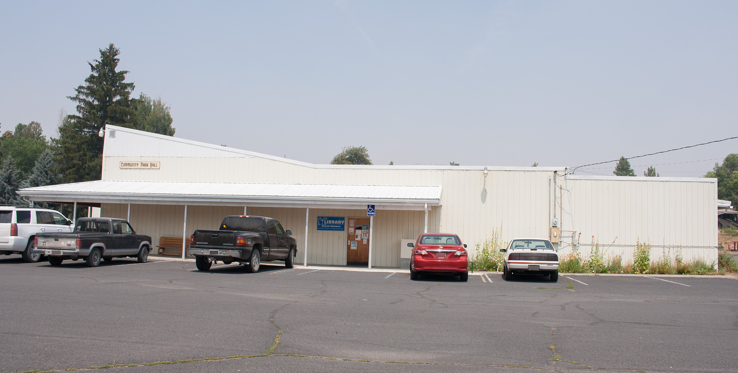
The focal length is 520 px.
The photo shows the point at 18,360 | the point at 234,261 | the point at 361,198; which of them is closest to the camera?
the point at 18,360

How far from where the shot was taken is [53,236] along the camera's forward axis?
15.9 m

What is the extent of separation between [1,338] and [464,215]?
1704cm

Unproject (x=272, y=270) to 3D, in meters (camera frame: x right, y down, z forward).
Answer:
(-3.25, 2.83, 17.36)

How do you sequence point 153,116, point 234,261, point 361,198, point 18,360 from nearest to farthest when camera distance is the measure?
point 18,360 → point 234,261 → point 361,198 → point 153,116

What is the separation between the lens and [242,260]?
15.6 meters

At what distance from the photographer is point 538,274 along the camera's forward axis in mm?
17234

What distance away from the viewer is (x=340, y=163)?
7569cm

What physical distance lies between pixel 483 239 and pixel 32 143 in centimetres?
7554

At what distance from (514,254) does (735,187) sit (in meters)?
50.6

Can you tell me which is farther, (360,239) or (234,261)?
(360,239)

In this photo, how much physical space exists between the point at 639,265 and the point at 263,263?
14.7m

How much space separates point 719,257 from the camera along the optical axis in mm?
20500

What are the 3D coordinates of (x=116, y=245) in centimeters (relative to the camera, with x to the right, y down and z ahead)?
(-864, 203, 1769)

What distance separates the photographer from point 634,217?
67.2ft

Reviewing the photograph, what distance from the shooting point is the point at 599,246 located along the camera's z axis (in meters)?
20.5

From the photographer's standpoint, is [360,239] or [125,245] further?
[360,239]

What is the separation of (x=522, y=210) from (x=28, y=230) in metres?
18.1

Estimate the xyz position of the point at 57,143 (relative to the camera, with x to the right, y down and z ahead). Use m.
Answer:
(-34.58, -4.82, 57.34)

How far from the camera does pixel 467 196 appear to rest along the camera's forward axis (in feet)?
69.9

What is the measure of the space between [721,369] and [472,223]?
15251mm

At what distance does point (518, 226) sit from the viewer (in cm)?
2094

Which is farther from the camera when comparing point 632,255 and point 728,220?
point 728,220
